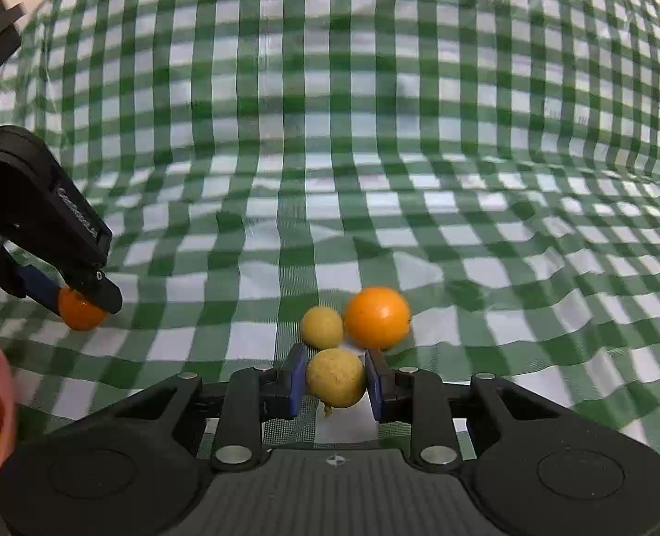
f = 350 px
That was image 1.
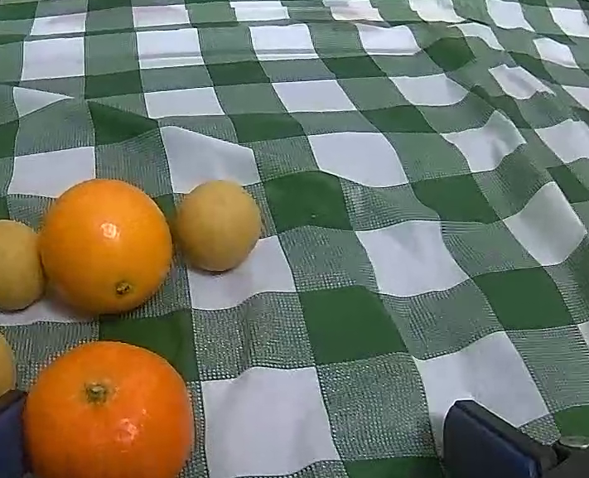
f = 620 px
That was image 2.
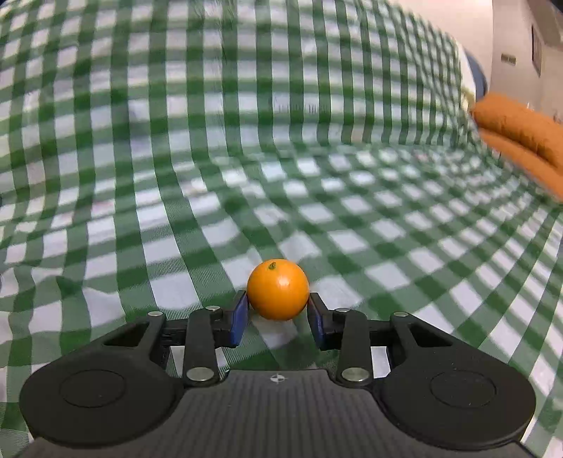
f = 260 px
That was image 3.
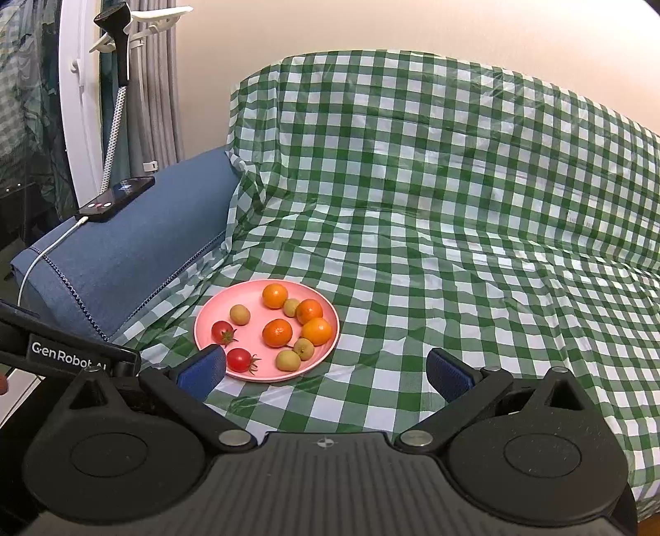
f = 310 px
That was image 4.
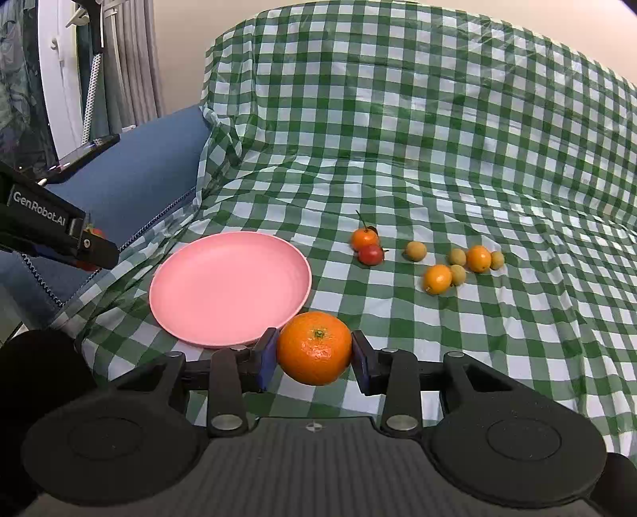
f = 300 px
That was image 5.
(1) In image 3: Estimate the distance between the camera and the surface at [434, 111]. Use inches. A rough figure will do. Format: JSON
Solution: {"value_in": 22}
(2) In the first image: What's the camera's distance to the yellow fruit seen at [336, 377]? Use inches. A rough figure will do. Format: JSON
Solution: {"value_in": 5}
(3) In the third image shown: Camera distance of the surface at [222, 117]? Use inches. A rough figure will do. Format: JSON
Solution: {"value_in": 15}
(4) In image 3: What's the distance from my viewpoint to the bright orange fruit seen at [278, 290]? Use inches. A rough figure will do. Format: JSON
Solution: {"value_in": 5}
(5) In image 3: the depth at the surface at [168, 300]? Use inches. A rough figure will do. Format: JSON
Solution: {"value_in": 7}
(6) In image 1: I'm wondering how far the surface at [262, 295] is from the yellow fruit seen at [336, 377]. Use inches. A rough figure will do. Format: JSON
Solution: {"value_in": 5}
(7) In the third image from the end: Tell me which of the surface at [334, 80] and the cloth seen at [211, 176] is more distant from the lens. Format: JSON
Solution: {"value": "surface at [334, 80]"}
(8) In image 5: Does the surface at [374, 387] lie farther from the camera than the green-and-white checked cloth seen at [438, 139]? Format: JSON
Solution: {"value": false}
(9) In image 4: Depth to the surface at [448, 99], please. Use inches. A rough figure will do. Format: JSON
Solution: {"value_in": 24}
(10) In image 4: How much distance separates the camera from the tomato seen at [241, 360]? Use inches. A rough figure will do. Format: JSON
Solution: {"value_in": 14}
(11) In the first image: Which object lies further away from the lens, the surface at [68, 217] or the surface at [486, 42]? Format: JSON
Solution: {"value": "surface at [486, 42]"}
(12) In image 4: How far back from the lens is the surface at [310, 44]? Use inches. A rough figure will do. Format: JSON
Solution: {"value_in": 30}
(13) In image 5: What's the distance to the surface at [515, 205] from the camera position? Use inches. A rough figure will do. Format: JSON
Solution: {"value_in": 21}
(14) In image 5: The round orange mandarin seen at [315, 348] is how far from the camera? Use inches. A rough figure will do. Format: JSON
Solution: {"value_in": 5}
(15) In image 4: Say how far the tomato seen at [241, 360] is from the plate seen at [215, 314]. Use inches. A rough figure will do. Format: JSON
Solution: {"value_in": 4}
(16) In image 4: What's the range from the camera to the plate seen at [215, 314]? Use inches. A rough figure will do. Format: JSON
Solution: {"value_in": 17}
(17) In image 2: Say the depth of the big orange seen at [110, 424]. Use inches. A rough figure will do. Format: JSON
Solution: {"value_in": 5}
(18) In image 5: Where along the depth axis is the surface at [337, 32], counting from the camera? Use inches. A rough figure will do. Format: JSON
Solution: {"value_in": 21}
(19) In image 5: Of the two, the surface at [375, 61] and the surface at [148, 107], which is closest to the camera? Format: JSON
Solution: {"value": "surface at [375, 61]"}
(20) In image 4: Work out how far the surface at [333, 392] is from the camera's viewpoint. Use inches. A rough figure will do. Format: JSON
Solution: {"value_in": 14}
